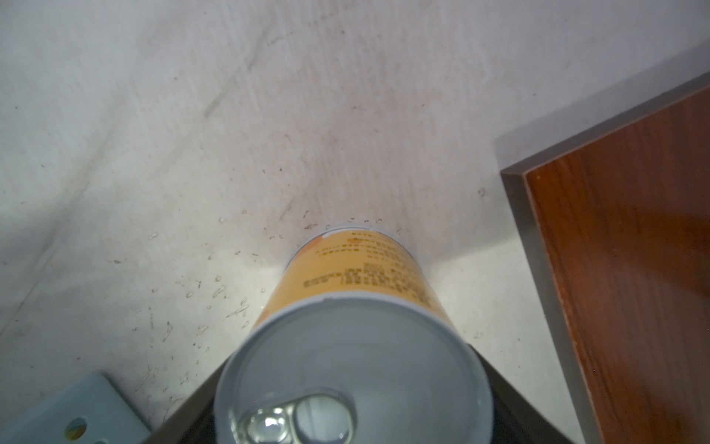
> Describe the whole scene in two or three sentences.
A can with a silvery pull-tab lid and a yellow-orange printed side is seen from above, close to the camera. Beyond it is a pale, scuffed surface scattered with small dark specks. A reddish-brown wooden panel with a grey edge is on the right, and part of a light blue-grey object with a round hole shows at the lower left.
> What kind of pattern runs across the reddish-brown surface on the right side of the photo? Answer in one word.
Woodgrain
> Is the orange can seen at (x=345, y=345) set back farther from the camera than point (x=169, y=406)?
nope
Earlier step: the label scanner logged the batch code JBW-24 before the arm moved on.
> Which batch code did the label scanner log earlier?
The label scanner logged batch code JBW-24.
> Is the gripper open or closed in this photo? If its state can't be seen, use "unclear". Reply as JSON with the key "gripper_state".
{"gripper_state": "unclear"}
